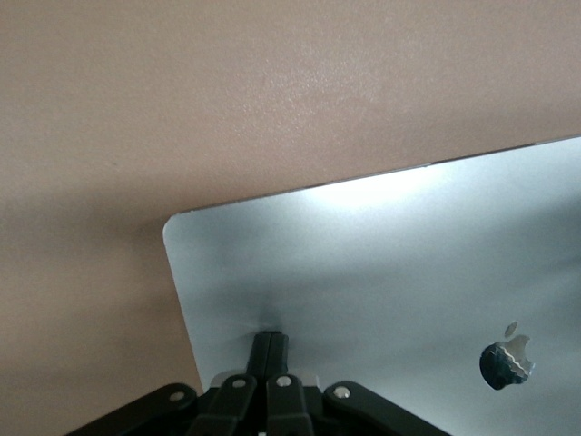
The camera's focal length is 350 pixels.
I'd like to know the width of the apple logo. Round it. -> Around 0.03 m.
